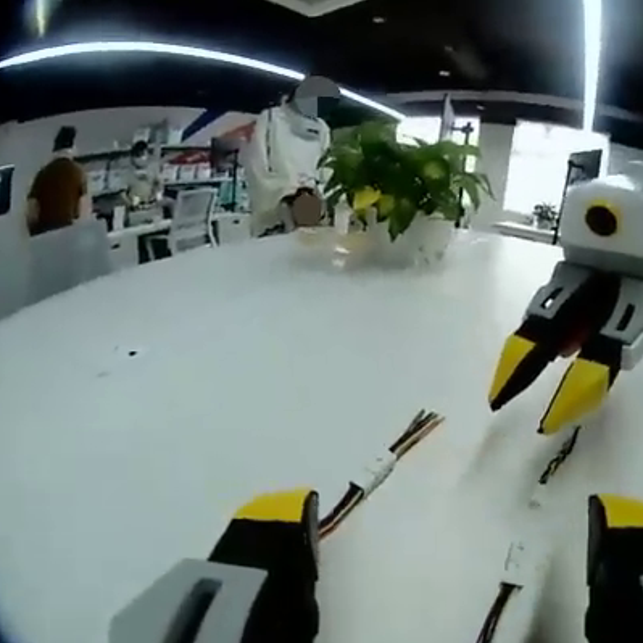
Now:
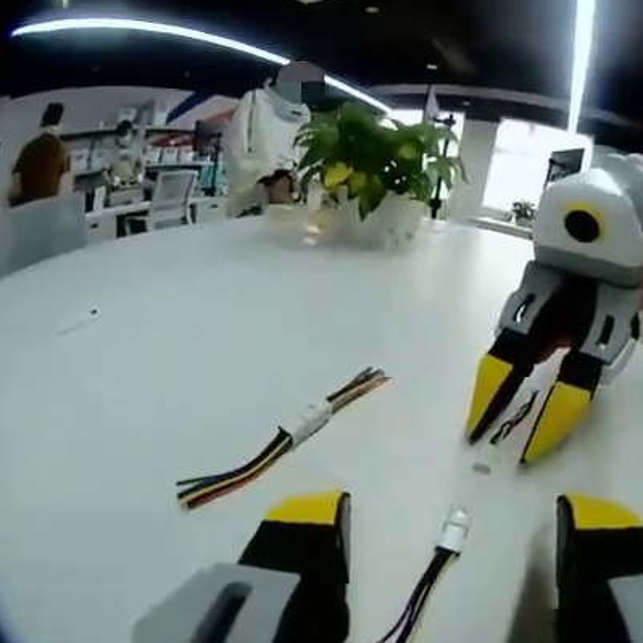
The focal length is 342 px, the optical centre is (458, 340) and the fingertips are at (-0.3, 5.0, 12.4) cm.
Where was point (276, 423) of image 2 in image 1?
[343, 474]
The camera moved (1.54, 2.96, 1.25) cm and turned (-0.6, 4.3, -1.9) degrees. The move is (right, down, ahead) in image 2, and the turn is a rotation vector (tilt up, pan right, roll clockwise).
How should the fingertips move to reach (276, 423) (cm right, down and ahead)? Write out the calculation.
Same point in image 1: (343, 474)
Lens distortion: too large to triangulate
Estimated depth: about 16.6 cm
Right of the camera: about -10.1 cm
Down from the camera: about 4.6 cm
Offset = (right, down, depth) - fingertips = (-10.1, 4.6, 16.6) - (-0.3, 5.0, 12.4) = (-9.8, -0.4, 4.2) cm
Would the fingertips close on that exact spot? no
